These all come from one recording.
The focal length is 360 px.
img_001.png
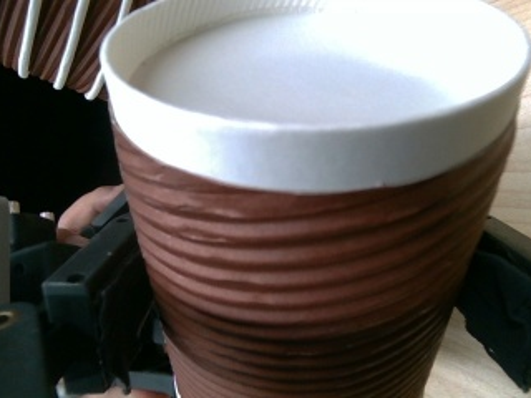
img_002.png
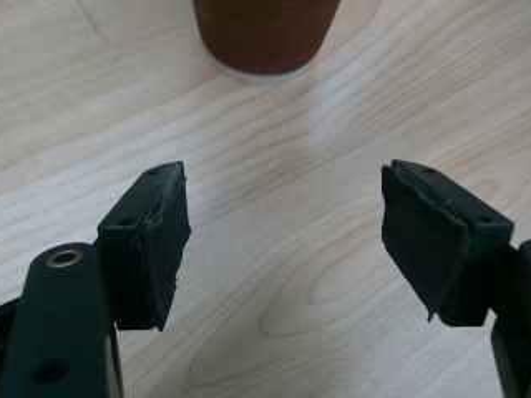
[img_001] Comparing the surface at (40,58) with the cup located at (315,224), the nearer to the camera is the cup located at (315,224).
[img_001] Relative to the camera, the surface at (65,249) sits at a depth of 13.9 cm.
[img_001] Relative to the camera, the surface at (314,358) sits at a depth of 6.0 cm.
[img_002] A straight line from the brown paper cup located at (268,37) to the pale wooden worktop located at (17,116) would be 11.8 cm long.
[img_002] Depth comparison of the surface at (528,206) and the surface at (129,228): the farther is the surface at (528,206).
